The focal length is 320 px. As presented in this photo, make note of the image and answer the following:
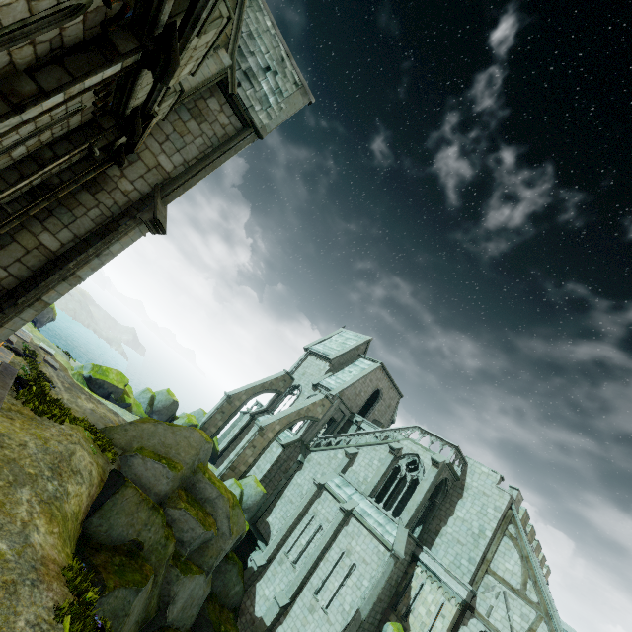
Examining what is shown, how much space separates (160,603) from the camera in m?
13.9

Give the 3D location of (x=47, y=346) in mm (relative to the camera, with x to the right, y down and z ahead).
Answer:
(-18944, 2128, 22328)

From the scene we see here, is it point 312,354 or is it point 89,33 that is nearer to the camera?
point 89,33

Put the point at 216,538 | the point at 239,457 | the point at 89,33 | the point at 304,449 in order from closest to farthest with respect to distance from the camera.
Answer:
the point at 89,33 → the point at 216,538 → the point at 239,457 → the point at 304,449

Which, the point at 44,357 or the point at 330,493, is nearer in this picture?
the point at 44,357

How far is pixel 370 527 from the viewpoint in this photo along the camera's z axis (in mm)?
20578

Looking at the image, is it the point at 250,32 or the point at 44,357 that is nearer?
the point at 250,32

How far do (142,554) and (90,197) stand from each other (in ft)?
46.1

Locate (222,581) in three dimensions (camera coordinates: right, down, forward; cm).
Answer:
(-576, 1636, 1950)

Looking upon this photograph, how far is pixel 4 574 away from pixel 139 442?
1069cm

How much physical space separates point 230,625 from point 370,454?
13.6 m

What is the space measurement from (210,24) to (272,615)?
2712cm

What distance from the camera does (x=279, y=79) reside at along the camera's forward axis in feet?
48.1

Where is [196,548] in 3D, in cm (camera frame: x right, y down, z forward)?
(-619, 1199, 1630)

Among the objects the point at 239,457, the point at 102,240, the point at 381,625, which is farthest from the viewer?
the point at 239,457

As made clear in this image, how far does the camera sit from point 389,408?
3650cm

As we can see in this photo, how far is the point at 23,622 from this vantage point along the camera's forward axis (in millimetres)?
6555

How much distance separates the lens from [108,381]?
935 inches

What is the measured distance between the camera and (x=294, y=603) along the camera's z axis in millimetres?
19844

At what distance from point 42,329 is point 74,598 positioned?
92.6m

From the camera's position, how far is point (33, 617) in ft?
22.3

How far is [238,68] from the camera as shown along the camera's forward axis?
12.7 m

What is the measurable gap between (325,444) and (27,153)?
3006 cm
